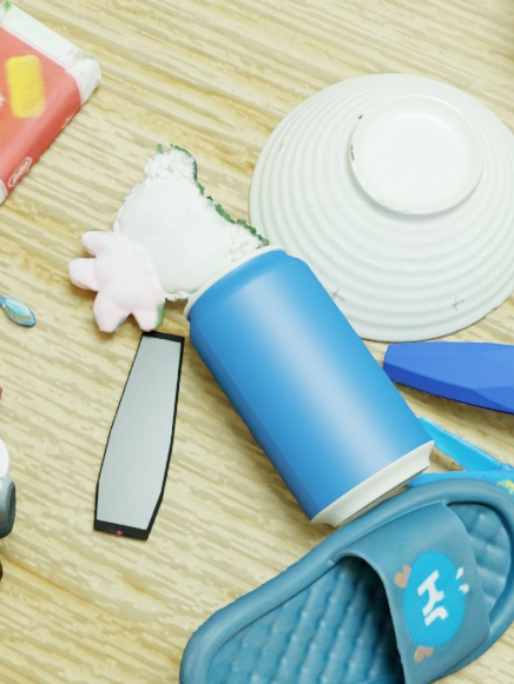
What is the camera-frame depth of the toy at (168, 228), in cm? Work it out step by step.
Edge pixels: (97, 326), (228, 215)
Actual span across the line of sight ≈ 10.2 cm
Span in pixels = √((228 - 97)² + (326 - 215)²) = 172 px
Focal length ≈ 1080 px
Distance = focal length · actual span / span in pixels = 1080 · 10.2 / 172 = 64.0 cm
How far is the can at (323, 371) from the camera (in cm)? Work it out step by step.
Edge pixels: (228, 271), (384, 496)
Actual span across the line of sight ≈ 15.1 cm
Span in pixels = √((384 - 228)² + (496 - 271)²) = 274 px
Distance = focal length · actual span / span in pixels = 1080 · 15.1 / 274 = 59.5 cm
